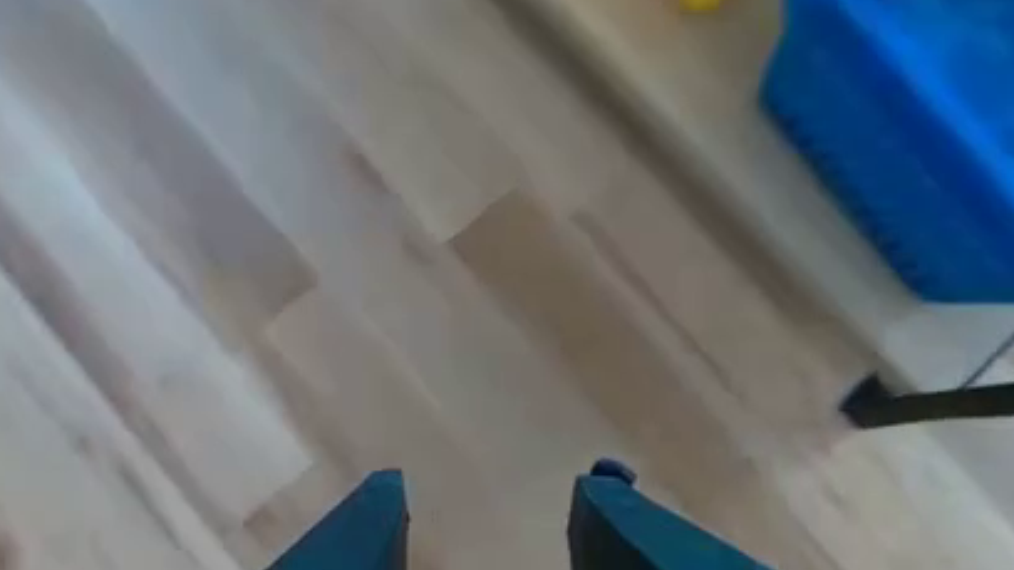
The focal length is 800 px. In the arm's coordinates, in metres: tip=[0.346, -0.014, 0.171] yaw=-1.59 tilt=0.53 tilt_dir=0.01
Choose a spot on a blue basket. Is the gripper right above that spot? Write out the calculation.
Blue basket: at (983, 73)
Going straight down, the gripper lands at: (451, 505)
Error right in the image ≈ 0.181 m
Error up in the image ≈ 0.148 m
Image right, in the arm's axes = (cos(yaw), sin(yaw)) = (cos(-1.59), sin(-1.59)) = (-0.019, -1.000)
Image up, in the arm's axes = (-sin(yaw), cos(yaw)) = (1.000, -0.019)
Move = error right × image right + error up × image up = 0.181 × (-0.019, -1.000) + 0.148 × (1.000, -0.019) = (0.145, -0.184) m
Goal = tip + move = (0.346, -0.014) + (0.145, -0.184) = (0.491, -0.198) m
Distance to move = √(0.145² + (-0.184)²) = 0.234 m
Lined up (within 0.02 m)? 0.234 ≥ 0.02, so no
